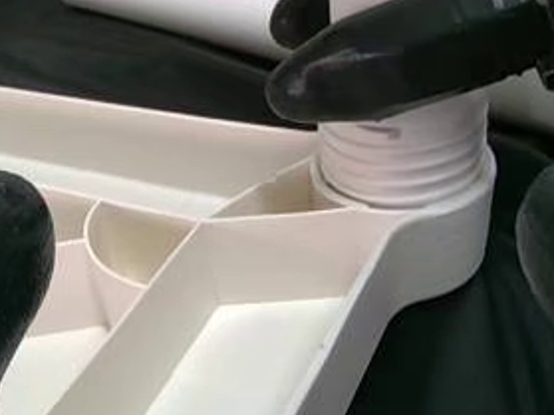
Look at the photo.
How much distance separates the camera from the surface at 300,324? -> About 0.226 m
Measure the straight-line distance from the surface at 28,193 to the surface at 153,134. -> About 0.189 m
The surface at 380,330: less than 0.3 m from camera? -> Yes
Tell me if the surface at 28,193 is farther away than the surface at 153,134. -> No
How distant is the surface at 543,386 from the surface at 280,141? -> About 0.106 m
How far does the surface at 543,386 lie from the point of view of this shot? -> About 0.232 m
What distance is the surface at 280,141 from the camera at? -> About 0.265 m
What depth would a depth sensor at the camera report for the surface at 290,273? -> About 0.233 m
